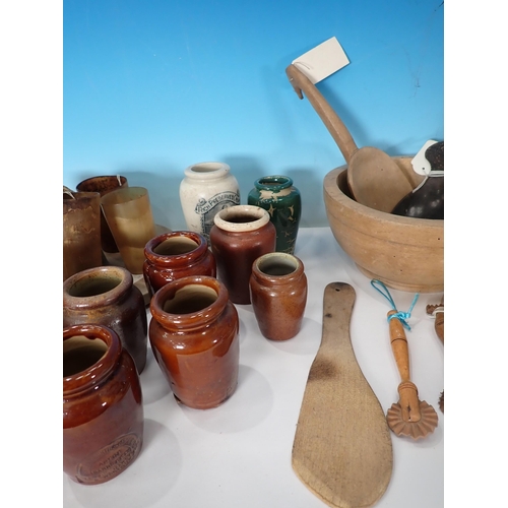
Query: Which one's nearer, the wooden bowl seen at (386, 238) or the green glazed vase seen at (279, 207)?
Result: The wooden bowl.
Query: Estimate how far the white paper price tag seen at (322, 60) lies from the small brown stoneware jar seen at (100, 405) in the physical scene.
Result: Roughly 46.4 cm.
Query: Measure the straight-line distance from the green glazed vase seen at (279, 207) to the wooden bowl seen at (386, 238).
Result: Roughly 14.7 cm.
